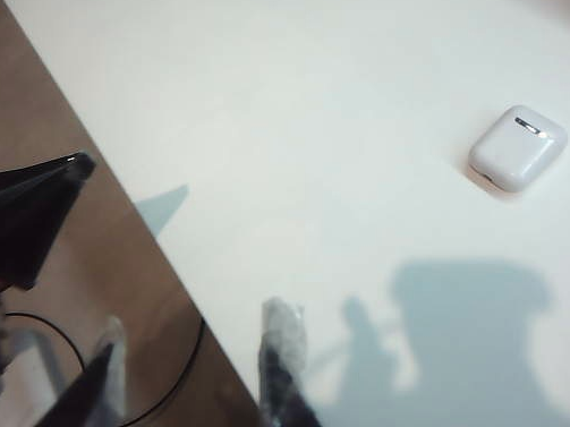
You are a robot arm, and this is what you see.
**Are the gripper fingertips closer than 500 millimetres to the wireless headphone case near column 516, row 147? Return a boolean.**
True

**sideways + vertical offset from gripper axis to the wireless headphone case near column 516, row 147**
186 millimetres right, 93 millimetres down

